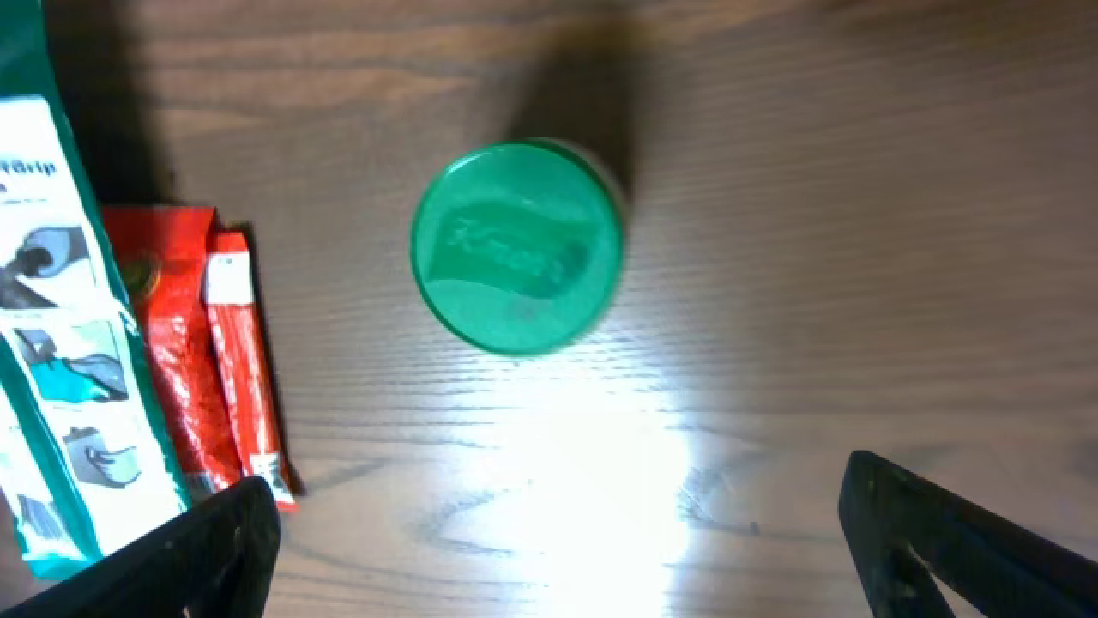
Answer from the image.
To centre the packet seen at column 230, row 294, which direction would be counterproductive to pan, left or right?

Right

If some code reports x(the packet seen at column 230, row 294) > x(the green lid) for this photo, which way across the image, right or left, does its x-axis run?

Left

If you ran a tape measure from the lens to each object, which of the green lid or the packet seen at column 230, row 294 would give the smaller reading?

The green lid

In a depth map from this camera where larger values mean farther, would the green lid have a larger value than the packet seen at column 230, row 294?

No

